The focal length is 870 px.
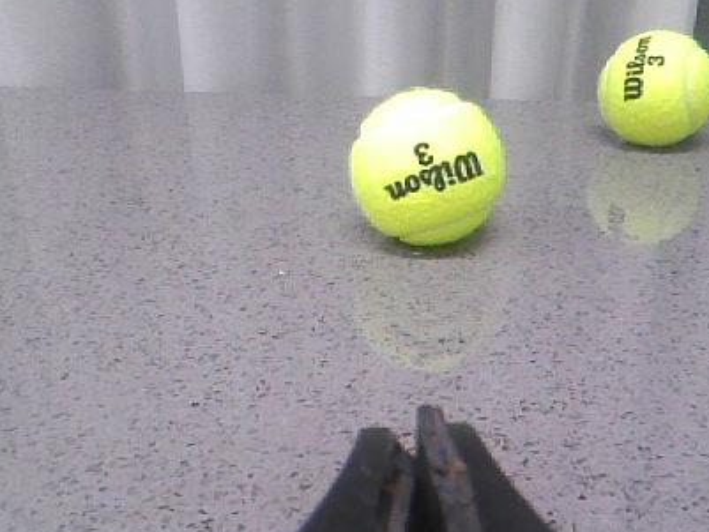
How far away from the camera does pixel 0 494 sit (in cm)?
23.3

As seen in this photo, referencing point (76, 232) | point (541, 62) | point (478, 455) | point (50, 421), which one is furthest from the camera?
point (541, 62)

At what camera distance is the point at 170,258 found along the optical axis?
1.218 feet

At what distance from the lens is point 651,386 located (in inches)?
10.77

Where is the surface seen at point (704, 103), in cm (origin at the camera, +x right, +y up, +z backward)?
(19.2, 8.9, -47.1)

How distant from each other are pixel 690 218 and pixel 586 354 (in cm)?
15.2

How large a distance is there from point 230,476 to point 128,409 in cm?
4.8

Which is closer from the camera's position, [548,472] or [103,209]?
[548,472]

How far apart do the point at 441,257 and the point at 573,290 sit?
0.060 meters

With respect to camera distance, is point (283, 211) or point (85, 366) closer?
point (85, 366)

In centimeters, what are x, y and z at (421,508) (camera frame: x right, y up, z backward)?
(0.8, -3.0, -10.5)

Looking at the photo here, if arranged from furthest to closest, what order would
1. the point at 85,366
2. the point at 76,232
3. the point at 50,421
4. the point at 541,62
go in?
the point at 541,62
the point at 76,232
the point at 85,366
the point at 50,421

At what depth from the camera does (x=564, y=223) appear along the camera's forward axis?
1.331 feet

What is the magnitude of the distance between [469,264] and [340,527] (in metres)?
0.281

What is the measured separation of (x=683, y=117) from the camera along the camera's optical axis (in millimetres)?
471

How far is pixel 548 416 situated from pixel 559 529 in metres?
0.050

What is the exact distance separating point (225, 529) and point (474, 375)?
0.100 metres

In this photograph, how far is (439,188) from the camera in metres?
0.344

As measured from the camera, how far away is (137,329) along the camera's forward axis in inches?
12.37

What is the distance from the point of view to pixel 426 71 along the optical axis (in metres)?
0.642

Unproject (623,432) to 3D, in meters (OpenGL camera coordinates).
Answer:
(0.079, -0.049, -0.251)

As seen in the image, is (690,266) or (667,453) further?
(690,266)

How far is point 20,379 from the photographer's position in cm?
28.5
